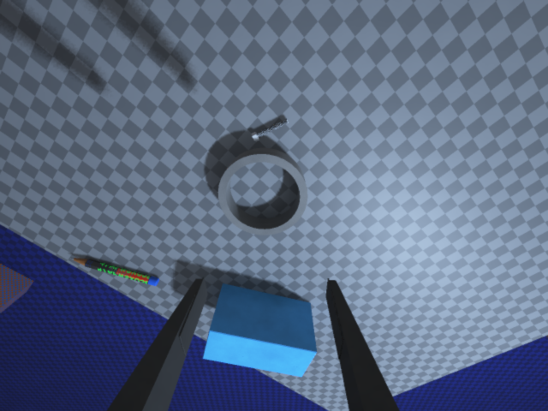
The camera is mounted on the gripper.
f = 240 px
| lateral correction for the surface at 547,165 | right |
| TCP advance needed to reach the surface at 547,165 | 0.143 m |
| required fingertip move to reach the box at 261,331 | 0.013 m to the left, then 0.159 m down, then 0.083 m forward |
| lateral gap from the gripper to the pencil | 0.208 m to the left |
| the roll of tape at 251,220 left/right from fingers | 0.025 m to the left |
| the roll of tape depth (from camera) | 0.271 m |
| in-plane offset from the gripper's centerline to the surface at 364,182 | 0.098 m to the right, then 0.010 m up |
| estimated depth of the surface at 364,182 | 0.258 m |
